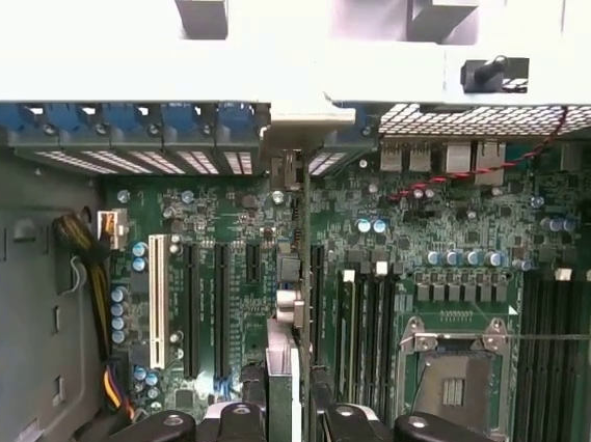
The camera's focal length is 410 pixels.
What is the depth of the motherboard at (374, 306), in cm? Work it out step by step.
True size ≈ 31.0 cm
Edges: (112, 306), (583, 306)
Apparent size = 583 − 112 = 471 px
Depth = focal length × true size / apparent size = 410 × 31.0 / 471 = 27.0 cm
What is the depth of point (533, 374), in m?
0.274
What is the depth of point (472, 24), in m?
0.275
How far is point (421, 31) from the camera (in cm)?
26.7
